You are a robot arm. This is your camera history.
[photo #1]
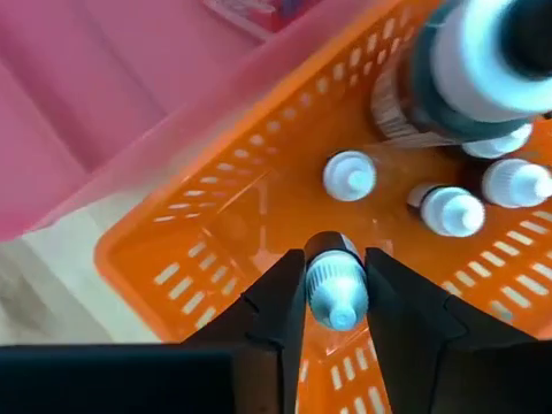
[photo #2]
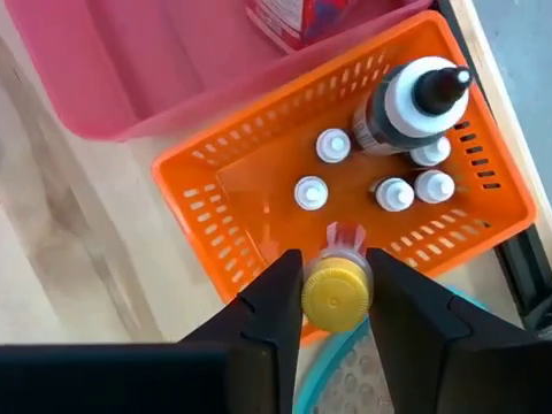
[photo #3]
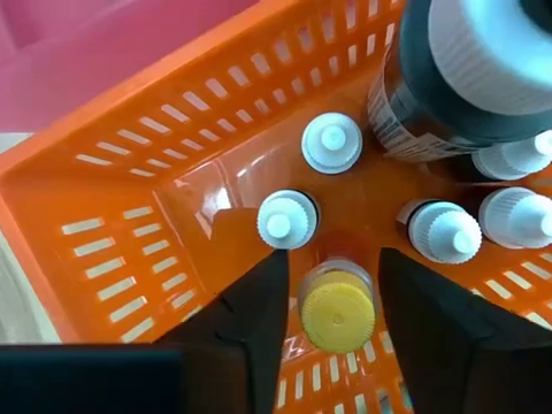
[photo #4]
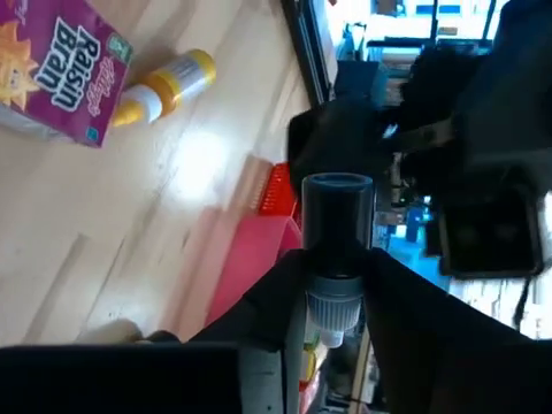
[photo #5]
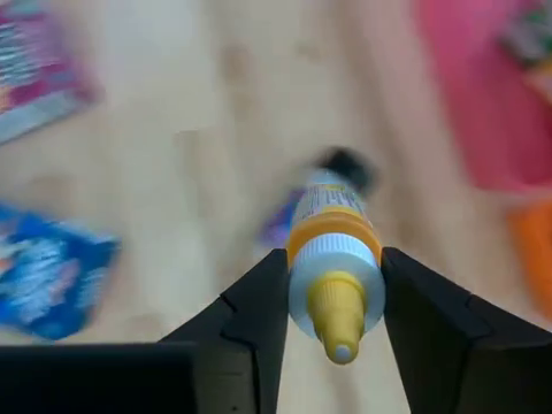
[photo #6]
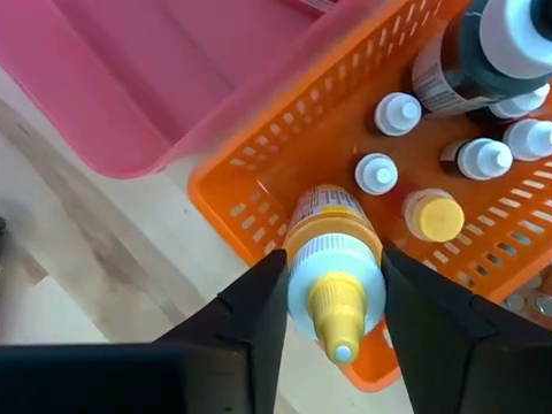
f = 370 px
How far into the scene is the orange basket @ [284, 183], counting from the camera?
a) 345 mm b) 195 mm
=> b
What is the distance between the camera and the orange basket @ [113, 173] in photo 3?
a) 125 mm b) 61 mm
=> a
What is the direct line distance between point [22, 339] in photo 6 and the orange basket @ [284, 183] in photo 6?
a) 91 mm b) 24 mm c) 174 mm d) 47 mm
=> c
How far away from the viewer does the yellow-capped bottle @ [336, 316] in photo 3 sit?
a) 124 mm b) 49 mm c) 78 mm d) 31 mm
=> c
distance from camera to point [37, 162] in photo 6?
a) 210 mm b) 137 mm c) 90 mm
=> a
